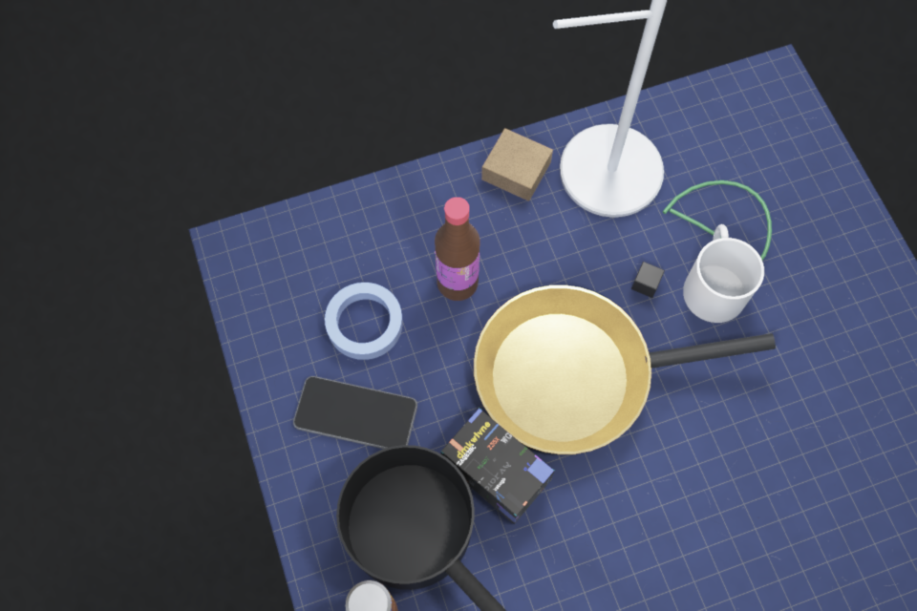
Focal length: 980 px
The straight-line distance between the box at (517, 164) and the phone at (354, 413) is 0.4m.
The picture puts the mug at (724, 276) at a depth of 1.4m.
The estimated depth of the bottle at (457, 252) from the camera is 1.3m.
